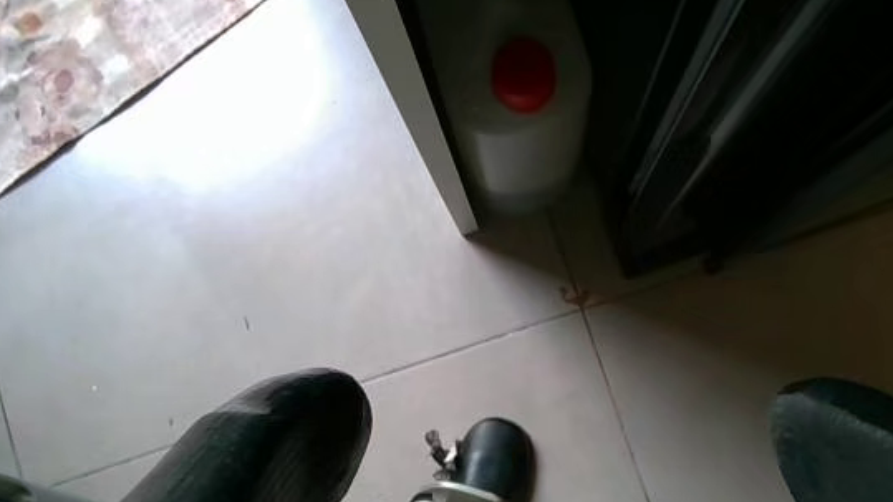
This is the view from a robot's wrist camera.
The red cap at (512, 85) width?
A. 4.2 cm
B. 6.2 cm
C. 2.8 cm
A

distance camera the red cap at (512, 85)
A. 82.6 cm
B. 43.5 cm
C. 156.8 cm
B

